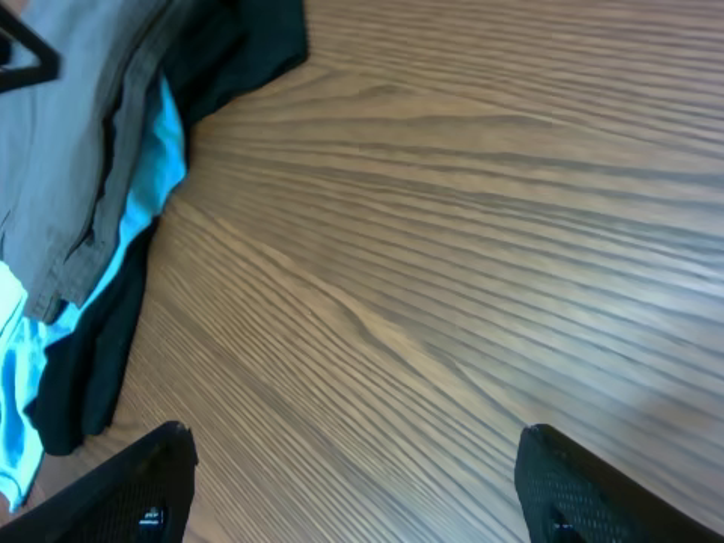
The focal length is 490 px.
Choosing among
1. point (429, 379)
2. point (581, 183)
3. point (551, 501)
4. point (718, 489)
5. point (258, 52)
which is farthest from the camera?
point (258, 52)

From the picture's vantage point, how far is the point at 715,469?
0.173m

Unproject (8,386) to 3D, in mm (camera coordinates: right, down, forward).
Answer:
(-323, 105, 438)

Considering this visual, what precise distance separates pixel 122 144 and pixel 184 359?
0.564 feet

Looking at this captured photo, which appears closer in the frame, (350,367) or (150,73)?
(350,367)

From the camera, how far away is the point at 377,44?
295mm

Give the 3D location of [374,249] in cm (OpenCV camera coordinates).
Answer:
(0.7, -1.2, 27.0)

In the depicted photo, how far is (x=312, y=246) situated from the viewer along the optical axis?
0.967 ft

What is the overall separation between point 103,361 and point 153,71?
0.735 feet

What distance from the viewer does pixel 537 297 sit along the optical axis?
218 millimetres

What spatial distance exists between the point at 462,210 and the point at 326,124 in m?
0.113

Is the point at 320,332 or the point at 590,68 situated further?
the point at 320,332

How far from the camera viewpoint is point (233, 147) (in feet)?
1.159

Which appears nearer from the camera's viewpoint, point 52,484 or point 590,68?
point 590,68

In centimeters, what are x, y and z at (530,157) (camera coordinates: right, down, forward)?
(7.9, -5.4, 23.1)

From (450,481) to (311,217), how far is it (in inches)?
6.52

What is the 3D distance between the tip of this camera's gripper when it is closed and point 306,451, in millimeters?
189

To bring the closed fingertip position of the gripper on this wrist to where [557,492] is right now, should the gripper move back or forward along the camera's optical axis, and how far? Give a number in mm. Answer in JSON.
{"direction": "back", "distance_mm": 17}

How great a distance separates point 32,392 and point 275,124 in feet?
0.987

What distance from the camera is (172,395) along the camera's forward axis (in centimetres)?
34.2

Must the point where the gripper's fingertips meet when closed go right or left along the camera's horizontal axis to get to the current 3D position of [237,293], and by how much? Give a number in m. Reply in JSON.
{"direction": "left", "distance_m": 0.081}

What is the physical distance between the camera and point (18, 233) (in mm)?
476

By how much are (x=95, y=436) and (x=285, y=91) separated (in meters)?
0.307

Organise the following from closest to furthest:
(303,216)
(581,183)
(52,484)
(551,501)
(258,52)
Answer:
(551,501)
(581,183)
(303,216)
(258,52)
(52,484)

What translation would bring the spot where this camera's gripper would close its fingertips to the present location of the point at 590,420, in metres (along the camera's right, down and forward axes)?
(0.094, 0.025, 0.103)

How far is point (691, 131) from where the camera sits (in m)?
0.196

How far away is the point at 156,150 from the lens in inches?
15.01
